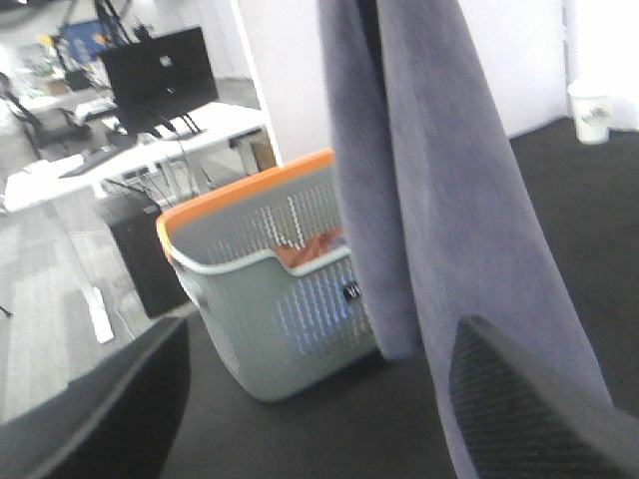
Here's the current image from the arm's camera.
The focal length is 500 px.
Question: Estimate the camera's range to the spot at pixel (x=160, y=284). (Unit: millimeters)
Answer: 2272 millimeters

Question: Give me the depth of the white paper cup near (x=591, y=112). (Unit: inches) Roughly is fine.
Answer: 42 inches

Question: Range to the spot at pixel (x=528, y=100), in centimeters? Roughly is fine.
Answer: 122 centimeters

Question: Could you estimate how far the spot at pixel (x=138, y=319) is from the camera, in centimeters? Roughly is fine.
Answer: 229 centimeters

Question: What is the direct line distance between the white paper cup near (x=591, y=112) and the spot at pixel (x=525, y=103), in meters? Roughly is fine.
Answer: 0.18 meters

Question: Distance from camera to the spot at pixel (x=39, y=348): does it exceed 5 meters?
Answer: No

